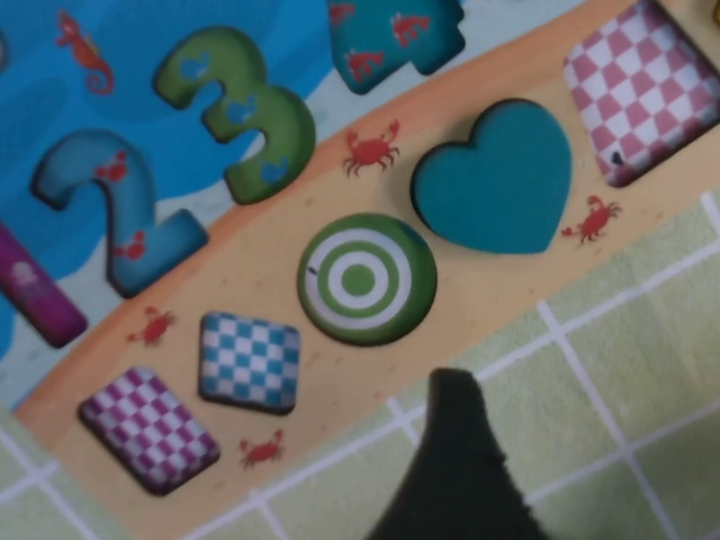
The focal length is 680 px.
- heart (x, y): (492, 181)
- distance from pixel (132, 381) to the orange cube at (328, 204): can't see any orange cube
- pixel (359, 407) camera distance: 187 millimetres
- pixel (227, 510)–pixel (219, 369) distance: 44 millimetres
